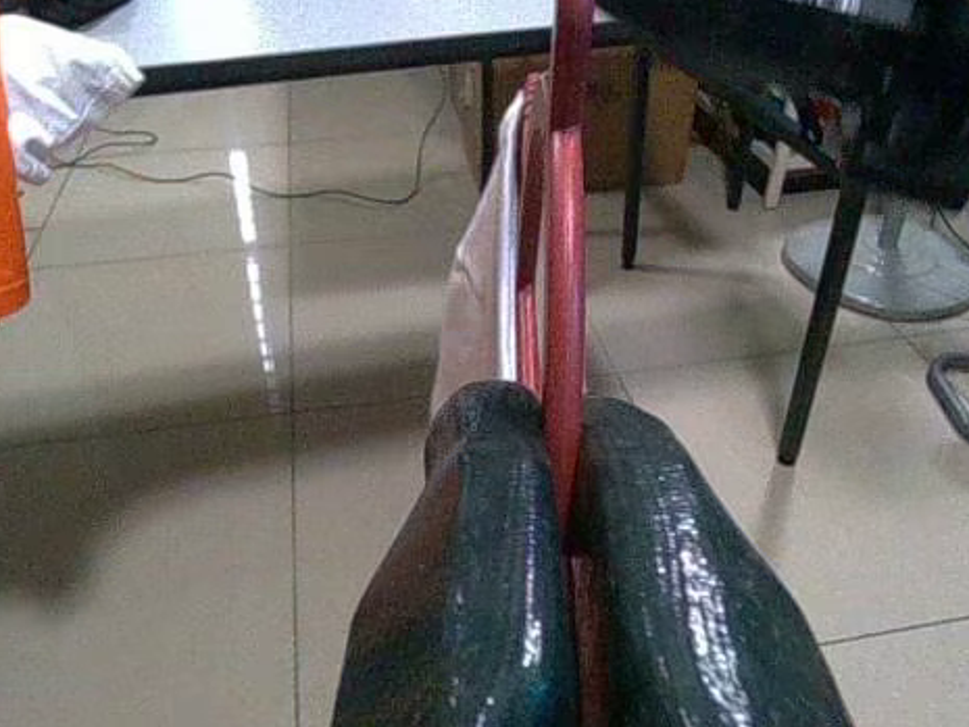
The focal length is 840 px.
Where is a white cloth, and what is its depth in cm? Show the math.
Location: (65, 80)
Opposite edges: (9, 100), (139, 84)
Size in pixels = √((139 - 9)² + (100 - 84)²) = 131 px
Physical size ≈ 9.3 cm
Distance = focal length × physical size / size in pixels = 840 × 9.3 / 131 = 59.6 cm
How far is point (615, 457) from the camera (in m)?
0.075
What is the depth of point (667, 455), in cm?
7.5
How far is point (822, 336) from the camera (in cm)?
112.2
